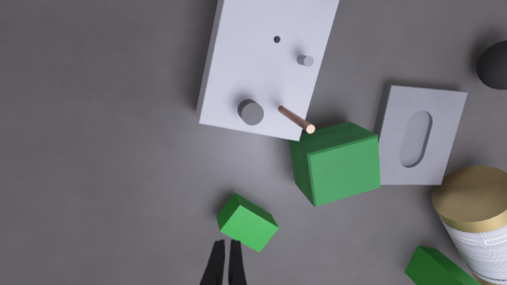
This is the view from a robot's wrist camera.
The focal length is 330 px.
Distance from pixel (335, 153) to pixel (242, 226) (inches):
3.9
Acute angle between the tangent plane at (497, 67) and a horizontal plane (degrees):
65
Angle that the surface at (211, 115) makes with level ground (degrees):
0
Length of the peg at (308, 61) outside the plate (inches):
0.5
